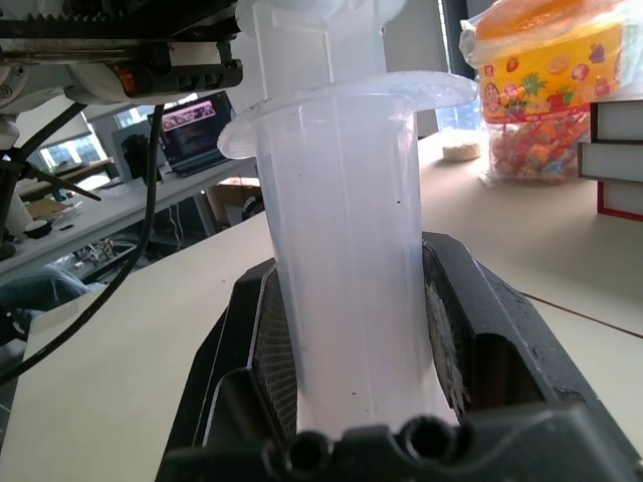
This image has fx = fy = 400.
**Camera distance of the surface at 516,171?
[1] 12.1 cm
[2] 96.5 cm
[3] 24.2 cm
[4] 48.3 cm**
4

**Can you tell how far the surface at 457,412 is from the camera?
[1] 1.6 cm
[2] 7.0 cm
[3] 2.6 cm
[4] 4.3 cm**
2

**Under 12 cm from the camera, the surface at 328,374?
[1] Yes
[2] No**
1

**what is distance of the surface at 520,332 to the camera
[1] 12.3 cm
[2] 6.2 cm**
2

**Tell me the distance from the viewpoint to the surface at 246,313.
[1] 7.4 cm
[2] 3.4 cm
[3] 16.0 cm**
1

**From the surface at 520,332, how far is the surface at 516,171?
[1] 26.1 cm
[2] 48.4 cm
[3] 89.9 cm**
2

